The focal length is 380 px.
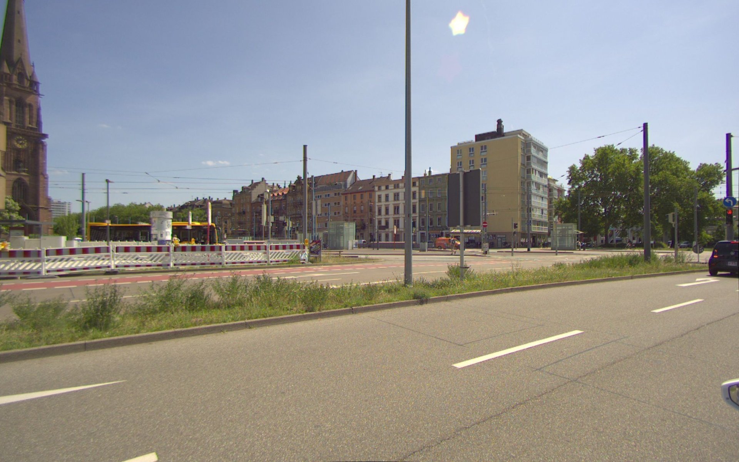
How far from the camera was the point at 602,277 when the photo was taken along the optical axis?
12850 millimetres

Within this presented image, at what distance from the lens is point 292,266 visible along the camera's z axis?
17318mm

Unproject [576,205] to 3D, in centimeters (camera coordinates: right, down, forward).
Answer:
(3959, -522, 7355)

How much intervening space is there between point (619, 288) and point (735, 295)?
2518 mm

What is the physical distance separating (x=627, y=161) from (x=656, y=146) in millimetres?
11445

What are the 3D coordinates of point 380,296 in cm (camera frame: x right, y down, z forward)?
(18, 125, 786)

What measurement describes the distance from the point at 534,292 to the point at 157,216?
2005 cm

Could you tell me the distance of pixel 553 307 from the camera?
770 cm

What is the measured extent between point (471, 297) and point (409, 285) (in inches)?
63.7

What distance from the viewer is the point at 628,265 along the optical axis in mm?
17165

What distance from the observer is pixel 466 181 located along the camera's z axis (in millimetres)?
11157

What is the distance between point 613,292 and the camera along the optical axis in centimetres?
983

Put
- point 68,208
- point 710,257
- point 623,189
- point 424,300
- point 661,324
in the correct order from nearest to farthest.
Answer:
1. point 661,324
2. point 424,300
3. point 710,257
4. point 68,208
5. point 623,189

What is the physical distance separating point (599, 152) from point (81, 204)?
8329cm

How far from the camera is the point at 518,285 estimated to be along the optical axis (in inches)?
407

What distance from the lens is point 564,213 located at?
7575 centimetres

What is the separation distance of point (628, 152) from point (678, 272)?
78581 mm

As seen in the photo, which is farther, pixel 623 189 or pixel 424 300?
pixel 623 189

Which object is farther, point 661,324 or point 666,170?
point 666,170

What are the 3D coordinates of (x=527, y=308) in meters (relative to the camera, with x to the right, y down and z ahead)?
(3.10, 1.42, 7.57)

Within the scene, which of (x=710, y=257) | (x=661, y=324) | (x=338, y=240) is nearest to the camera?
(x=661, y=324)

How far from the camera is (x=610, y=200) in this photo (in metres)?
77.6

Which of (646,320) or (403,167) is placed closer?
(646,320)
